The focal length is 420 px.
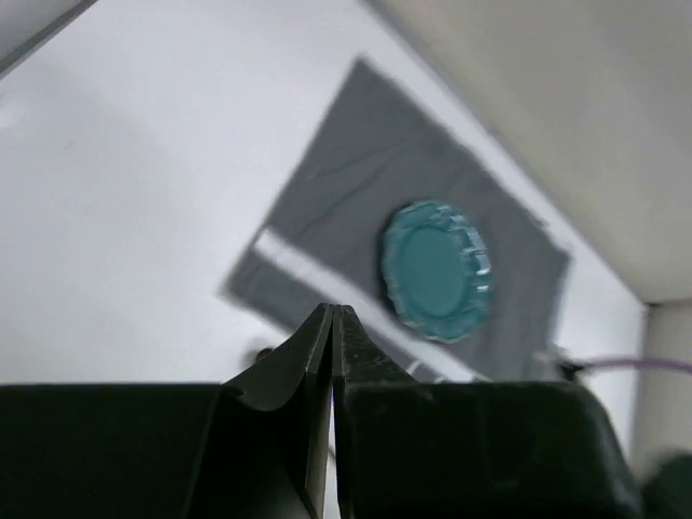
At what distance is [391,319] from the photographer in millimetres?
557

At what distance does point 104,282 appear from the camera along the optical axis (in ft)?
1.292

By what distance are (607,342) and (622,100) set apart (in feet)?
1.518

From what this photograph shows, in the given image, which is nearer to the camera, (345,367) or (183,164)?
(345,367)

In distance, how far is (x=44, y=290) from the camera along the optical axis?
0.369 meters

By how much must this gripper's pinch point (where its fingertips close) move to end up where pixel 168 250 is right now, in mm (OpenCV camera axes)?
(-178, -32, 279)

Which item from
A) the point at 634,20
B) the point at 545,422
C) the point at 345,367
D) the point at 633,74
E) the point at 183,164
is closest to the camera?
the point at 545,422

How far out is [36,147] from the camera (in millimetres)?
382

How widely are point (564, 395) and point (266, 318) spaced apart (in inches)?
17.81

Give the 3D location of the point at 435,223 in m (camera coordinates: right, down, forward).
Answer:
(0.126, -0.062, 0.621)

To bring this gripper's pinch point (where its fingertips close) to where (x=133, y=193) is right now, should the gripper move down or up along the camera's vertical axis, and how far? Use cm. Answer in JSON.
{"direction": "up", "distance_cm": 8.9}

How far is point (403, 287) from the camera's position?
572 mm

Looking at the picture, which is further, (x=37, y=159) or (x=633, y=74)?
(x=633, y=74)

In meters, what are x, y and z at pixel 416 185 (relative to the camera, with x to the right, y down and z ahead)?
(0.099, -0.117, 0.618)

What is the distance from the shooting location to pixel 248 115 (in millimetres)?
500

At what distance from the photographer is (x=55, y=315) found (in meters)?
0.370

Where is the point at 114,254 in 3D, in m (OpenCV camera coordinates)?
(-0.225, -0.011, 0.402)

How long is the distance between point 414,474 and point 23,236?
446 mm

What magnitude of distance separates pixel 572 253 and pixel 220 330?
0.683 meters

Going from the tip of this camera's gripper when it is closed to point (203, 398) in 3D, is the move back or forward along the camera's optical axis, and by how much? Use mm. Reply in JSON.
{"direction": "back", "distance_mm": 116}

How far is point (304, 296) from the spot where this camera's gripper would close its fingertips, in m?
0.347

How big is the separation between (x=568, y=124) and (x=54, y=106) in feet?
2.382

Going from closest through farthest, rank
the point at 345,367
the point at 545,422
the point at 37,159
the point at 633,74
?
the point at 545,422 → the point at 345,367 → the point at 37,159 → the point at 633,74

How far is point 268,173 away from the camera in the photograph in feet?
1.647

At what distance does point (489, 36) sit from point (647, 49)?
21.1 centimetres

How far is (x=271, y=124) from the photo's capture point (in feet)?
1.688

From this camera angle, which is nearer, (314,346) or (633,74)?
(314,346)
